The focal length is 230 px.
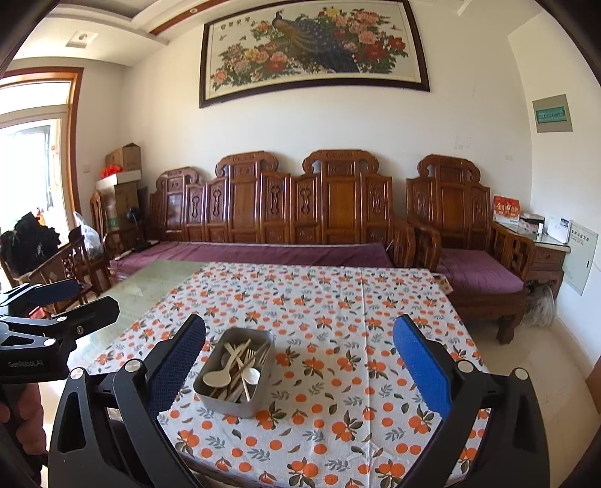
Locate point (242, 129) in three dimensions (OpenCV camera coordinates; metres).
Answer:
(-0.439, -0.957, 1.569)

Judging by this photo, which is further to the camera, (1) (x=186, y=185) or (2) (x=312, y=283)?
(1) (x=186, y=185)

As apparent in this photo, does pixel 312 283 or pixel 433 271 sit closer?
pixel 312 283

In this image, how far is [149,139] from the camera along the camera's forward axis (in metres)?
1.742

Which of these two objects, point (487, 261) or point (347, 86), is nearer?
point (487, 261)

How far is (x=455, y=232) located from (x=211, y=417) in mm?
1673

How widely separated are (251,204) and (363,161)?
853 millimetres

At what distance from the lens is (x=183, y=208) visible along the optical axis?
70.96 inches

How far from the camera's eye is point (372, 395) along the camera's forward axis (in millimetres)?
373

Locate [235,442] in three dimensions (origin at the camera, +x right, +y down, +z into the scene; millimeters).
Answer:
(-108, 321, 284)

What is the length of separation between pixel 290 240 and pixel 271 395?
1282 mm

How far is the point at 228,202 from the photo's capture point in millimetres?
1693

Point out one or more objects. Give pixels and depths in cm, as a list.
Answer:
- spoons (218,377): 39.5 cm
- tablecloth (338,319): 61.9 cm
- tin (225,404): 32.0 cm

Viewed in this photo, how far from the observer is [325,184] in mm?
1523

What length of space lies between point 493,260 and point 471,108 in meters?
1.135

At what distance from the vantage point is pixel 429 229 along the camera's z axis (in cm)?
96.4

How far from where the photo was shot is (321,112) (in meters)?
1.416

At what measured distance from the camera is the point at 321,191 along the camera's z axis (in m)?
1.534
